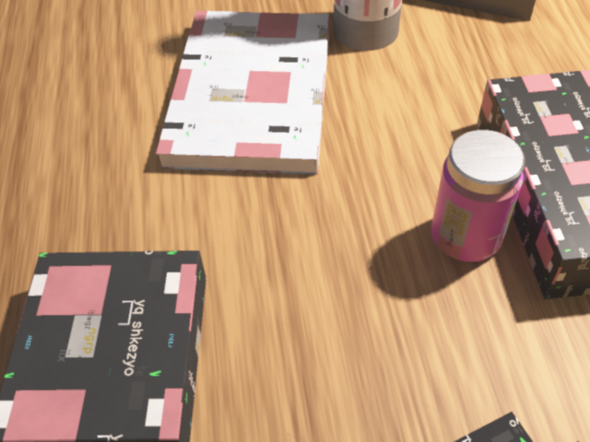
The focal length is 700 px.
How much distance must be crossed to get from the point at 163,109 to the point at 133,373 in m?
0.329

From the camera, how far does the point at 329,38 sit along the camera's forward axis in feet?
2.643

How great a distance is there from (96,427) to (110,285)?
0.116 m

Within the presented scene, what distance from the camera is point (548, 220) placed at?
0.559 m

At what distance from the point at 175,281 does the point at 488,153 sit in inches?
10.46

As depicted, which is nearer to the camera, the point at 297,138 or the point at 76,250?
the point at 76,250

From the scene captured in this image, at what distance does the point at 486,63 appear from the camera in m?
0.769

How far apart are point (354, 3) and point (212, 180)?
0.824 feet

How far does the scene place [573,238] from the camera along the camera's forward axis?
0.548 meters

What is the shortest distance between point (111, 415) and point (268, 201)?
252 mm

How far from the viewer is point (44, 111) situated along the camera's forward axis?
0.745 m

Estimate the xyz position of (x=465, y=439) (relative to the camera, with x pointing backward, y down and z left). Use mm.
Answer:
(-439, 139, -108)

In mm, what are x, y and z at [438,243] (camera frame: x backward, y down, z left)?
(-608, 20, -126)

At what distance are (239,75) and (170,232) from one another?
0.655 ft

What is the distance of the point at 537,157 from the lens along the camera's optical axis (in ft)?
1.974

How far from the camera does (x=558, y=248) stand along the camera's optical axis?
54.2cm

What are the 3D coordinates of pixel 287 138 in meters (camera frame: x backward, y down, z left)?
(-0.677, -0.080, 0.008)

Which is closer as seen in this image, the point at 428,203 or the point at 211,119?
the point at 428,203

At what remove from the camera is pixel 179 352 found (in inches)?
20.31

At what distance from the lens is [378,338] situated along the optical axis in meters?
0.565
